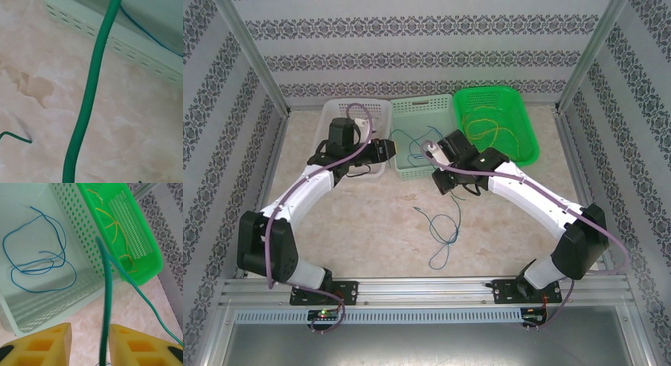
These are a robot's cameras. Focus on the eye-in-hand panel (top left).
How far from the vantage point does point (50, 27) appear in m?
0.29

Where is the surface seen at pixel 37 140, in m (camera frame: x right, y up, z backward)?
(-0.056, -0.051, -0.266)

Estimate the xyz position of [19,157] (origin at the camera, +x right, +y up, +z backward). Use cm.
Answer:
(-7.5, -6.9, -26.2)

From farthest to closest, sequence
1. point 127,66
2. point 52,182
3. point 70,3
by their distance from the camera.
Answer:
point 127,66 → point 52,182 → point 70,3

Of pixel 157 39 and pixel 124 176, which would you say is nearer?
pixel 124 176

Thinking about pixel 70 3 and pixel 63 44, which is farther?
pixel 63 44

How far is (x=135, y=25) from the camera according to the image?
0.29m

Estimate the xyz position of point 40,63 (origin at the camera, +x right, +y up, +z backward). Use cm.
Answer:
(-5.5, 3.0, -28.1)

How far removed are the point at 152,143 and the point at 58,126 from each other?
9.7 centimetres

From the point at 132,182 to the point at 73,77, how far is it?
0.12 meters

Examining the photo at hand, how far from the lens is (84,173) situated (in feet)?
0.85

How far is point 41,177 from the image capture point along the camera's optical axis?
0.850 feet

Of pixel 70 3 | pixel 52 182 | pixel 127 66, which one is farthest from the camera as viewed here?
pixel 127 66

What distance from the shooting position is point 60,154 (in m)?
0.26

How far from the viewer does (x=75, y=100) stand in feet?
0.90

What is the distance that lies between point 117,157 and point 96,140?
0.03 m

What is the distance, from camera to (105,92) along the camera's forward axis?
0.28 metres

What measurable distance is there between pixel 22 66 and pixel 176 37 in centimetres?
16.4

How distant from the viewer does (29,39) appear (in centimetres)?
28.5

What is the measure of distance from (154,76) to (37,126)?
0.13 m

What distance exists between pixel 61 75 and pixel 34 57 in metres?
0.04

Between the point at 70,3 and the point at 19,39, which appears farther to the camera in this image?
the point at 19,39

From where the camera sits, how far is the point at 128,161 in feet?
0.86
